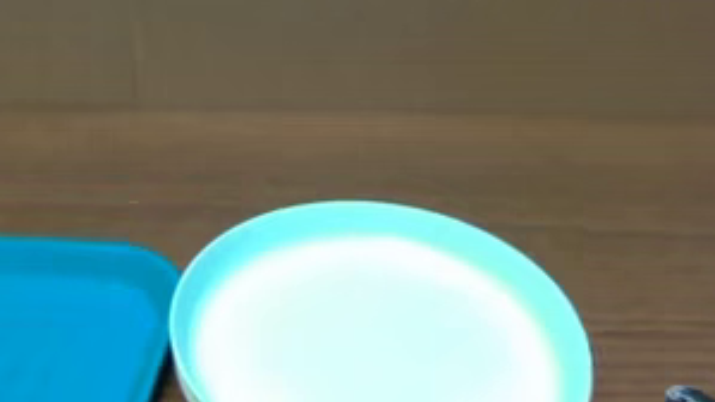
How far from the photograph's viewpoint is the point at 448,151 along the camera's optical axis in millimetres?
569

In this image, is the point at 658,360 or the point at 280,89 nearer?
the point at 658,360

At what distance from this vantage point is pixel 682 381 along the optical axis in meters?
0.374

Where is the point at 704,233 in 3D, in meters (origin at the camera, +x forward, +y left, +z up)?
(0.487, -0.204, -0.018)

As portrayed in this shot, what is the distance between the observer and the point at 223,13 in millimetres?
586

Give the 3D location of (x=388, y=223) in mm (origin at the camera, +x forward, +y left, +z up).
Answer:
(426, -15, -11)

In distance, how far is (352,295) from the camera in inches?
15.64

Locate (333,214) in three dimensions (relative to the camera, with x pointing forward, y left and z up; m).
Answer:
(0.422, 0.014, -0.006)

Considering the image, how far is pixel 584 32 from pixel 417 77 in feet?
0.417

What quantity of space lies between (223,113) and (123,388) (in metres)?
0.315

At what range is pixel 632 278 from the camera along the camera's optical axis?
442 millimetres

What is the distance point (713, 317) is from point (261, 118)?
0.344m

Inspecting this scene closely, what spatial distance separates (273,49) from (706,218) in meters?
0.322

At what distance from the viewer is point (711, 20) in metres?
0.583

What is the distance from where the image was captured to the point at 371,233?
42.5 centimetres

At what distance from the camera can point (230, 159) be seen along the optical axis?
1.810ft

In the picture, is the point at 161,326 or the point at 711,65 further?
the point at 711,65

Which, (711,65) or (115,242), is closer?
(115,242)

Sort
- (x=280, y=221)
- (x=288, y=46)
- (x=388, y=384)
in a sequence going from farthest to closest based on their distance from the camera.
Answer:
(x=288, y=46) → (x=280, y=221) → (x=388, y=384)

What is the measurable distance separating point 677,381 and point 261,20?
376mm

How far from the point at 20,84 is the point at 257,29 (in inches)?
8.20

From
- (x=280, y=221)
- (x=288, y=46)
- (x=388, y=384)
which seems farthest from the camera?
(x=288, y=46)

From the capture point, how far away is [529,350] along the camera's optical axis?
0.370 metres
